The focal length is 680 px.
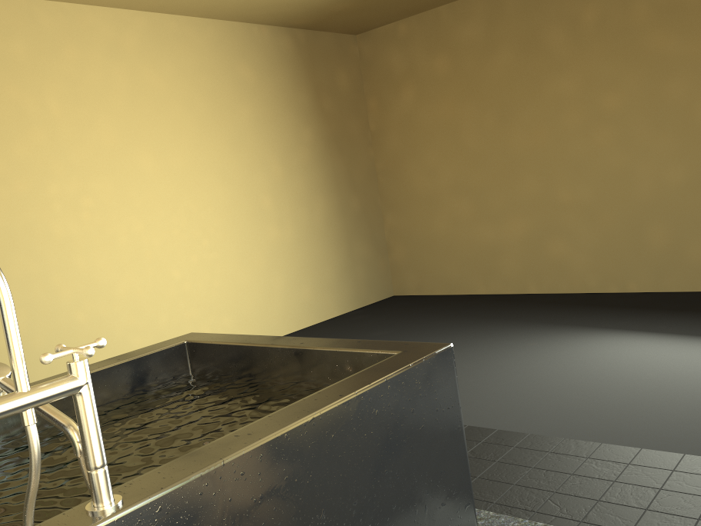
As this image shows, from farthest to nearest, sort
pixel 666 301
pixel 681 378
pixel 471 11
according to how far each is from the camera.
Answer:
1. pixel 471 11
2. pixel 666 301
3. pixel 681 378

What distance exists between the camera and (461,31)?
605 centimetres

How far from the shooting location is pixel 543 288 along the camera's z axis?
6.00 metres

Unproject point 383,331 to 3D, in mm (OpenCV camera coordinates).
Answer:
(260, 547, 5435)

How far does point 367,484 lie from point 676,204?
4563 mm

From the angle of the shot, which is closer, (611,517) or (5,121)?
(611,517)

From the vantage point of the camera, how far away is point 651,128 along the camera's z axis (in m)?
5.19

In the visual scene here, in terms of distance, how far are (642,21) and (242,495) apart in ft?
16.7

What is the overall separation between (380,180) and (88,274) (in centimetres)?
328

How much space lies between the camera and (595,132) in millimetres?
5464

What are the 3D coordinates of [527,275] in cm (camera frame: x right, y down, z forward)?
(157, 11, 607)

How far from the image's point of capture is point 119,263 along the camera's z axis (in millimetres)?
4708

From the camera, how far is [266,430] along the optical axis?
126cm

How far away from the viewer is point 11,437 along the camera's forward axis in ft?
5.97

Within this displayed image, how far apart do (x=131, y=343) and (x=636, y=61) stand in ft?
14.0

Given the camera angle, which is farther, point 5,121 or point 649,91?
point 649,91

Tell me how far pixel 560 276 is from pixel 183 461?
5.16m

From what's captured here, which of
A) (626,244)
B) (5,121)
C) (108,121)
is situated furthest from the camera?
(626,244)

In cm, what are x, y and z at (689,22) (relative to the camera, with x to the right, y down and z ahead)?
(244, -173, 489)

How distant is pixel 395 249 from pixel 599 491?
468cm

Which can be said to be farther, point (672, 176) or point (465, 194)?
point (465, 194)

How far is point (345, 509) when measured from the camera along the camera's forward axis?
1.36m

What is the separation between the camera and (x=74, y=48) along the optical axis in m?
4.52
